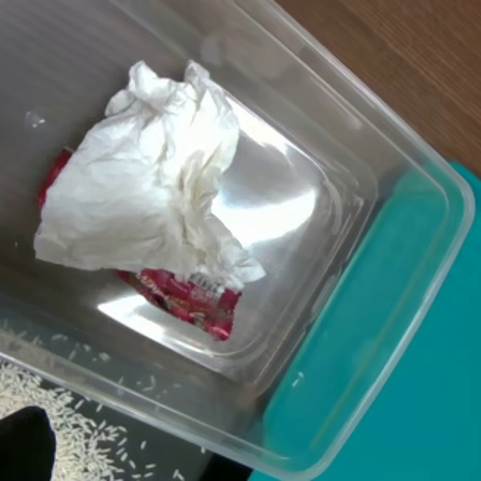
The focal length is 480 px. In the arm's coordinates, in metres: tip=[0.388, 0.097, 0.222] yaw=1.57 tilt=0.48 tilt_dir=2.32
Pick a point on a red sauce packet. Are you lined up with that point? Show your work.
Red sauce packet: pixel (191, 299)
Where the gripper would land: (165, 282)
Error right in the image ≈ 0.014 m
Error up in the image ≈ -0.011 m
Image right, in the arm's axes = (cos(yaw), sin(yaw)) = (cos(1.57), sin(1.57)) = (0.001, 1.000)
Image up, in the arm's axes = (-sin(yaw), cos(yaw)) = (-1.000, 0.001)
Move = error right × image right + error up × image up = 0.014 × (0.001, 1.000) + (-0.011) × (-1.000, 0.001) = (0.011, 0.014) m
Target = tip + move = (0.388, 0.097) + (0.011, 0.014) = (0.399, 0.111) m
Distance to move = √(0.011² + 0.014²) = 0.018 m
Lined up (within 0.02 m)? 0.018 < 0.02, so yes
